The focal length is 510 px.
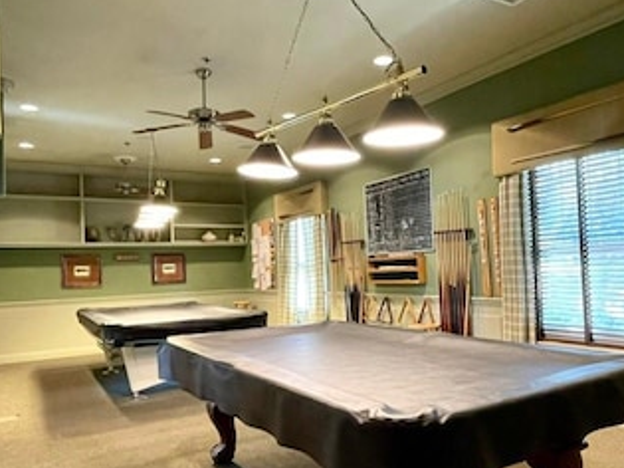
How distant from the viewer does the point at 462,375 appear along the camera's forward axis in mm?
2026

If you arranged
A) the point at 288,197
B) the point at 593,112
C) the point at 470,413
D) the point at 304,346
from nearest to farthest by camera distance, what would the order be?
the point at 470,413 → the point at 304,346 → the point at 593,112 → the point at 288,197

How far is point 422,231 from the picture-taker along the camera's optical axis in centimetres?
517

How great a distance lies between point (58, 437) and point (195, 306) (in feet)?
11.0

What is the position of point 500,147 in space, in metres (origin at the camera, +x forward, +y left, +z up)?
(4.25, -1.59, 0.71)

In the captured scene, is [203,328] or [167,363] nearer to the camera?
[167,363]

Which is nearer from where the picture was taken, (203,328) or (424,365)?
(424,365)

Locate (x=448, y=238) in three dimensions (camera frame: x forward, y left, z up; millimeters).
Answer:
(4801, -1314, -62)

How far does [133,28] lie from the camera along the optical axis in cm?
372

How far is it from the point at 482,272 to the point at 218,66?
2.84m

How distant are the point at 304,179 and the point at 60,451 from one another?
187 inches

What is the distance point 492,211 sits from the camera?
14.3 ft

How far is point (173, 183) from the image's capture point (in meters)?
9.03

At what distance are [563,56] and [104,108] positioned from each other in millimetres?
4287

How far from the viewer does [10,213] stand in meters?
7.90

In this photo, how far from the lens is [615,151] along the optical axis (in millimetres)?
3515

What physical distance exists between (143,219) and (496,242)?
164 inches

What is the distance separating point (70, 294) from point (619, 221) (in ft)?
24.6

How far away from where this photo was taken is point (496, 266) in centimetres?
431

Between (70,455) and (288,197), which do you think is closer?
(70,455)

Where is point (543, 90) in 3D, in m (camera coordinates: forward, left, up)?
(4.01, -1.85, 1.12)

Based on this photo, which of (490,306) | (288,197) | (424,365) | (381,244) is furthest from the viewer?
(288,197)

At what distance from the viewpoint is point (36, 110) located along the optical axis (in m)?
5.45
